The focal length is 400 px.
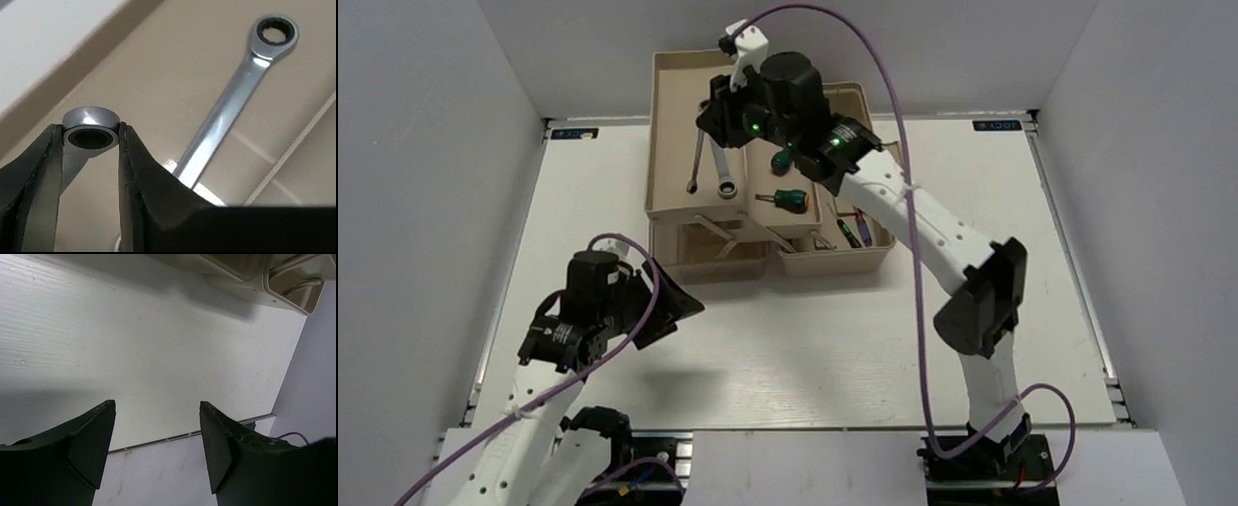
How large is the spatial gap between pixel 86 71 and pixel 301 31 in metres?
0.174

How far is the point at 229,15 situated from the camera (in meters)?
0.336

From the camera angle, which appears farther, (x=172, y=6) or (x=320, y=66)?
(x=172, y=6)

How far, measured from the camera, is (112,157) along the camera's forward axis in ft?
0.974

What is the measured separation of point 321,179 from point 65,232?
212mm

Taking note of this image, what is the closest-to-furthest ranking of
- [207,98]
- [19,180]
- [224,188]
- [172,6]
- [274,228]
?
[274,228], [19,180], [224,188], [207,98], [172,6]

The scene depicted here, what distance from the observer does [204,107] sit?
307 millimetres

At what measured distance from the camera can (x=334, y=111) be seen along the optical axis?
0.371 meters

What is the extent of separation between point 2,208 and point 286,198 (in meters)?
0.305

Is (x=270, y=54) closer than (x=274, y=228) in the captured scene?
No

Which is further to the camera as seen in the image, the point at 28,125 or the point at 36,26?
the point at 36,26

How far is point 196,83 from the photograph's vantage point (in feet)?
1.032

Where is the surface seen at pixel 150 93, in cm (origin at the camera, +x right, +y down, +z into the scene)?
(-1.5, -2.6, 31.4)

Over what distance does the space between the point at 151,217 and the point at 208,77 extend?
25.3 centimetres

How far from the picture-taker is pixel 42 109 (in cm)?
30.2

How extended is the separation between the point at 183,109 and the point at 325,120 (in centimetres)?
13.9

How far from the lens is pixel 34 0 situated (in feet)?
1.988

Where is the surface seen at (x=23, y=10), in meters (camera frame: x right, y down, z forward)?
(-0.231, -0.186, 0.599)

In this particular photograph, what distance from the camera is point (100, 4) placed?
59.5 centimetres

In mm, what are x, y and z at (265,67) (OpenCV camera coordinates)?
(73, -44, 309)

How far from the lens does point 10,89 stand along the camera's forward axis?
54.6 centimetres

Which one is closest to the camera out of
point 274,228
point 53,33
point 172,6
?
point 274,228

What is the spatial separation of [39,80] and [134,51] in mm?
87
